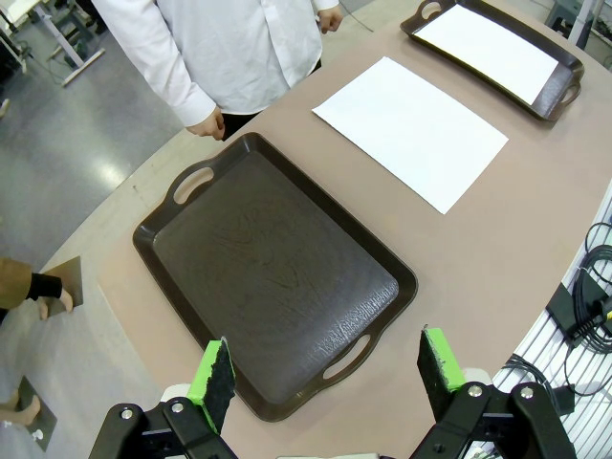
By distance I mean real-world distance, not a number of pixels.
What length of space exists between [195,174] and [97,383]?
4.498 feet

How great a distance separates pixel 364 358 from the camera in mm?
422

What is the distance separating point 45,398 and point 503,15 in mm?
2464

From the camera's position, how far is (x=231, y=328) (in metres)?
0.49

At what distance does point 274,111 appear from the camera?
629 mm

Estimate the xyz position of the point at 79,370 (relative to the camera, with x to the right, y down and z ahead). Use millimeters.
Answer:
(-1115, 678, 1368)

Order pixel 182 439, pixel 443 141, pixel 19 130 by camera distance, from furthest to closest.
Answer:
pixel 19 130 → pixel 443 141 → pixel 182 439

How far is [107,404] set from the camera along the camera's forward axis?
1.29 m

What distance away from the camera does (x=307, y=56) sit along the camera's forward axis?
76.4 cm

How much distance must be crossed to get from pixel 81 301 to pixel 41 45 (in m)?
3.57

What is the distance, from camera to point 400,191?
1.753 ft

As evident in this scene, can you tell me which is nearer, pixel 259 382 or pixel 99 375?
pixel 259 382

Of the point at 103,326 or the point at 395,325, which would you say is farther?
the point at 103,326

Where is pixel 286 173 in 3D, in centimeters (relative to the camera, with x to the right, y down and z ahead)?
(-3.0, -9.9, 56.5)

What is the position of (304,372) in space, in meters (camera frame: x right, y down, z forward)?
(0.000, 0.193, 0.455)

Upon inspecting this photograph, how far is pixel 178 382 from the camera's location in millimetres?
475

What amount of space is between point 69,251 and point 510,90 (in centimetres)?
207.1

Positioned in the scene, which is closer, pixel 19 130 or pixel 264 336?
pixel 264 336

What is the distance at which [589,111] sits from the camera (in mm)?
541

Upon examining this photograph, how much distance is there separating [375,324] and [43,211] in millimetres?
2244

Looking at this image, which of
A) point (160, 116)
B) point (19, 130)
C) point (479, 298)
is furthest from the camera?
point (19, 130)

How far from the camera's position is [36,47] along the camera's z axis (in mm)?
2858

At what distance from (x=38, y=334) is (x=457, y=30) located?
226.3 centimetres
